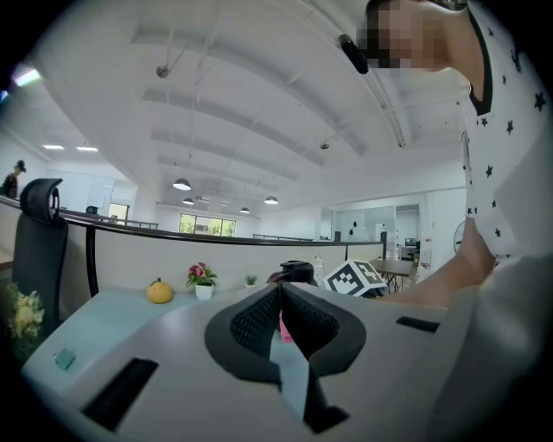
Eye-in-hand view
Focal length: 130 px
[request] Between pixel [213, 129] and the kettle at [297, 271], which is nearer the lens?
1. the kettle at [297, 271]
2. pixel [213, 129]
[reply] 1. the kettle at [297, 271]
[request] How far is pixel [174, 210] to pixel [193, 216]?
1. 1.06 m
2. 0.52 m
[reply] 1. 1.06 m
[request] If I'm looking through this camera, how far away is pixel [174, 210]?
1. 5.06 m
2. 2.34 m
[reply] 1. 5.06 m
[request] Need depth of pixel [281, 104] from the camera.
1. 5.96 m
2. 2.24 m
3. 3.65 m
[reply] 2. 2.24 m
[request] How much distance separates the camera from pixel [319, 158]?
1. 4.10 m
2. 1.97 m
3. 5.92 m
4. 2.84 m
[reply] 1. 4.10 m
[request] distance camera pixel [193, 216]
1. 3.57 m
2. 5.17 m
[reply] 2. 5.17 m
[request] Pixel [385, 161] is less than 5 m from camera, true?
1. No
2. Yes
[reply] 2. Yes
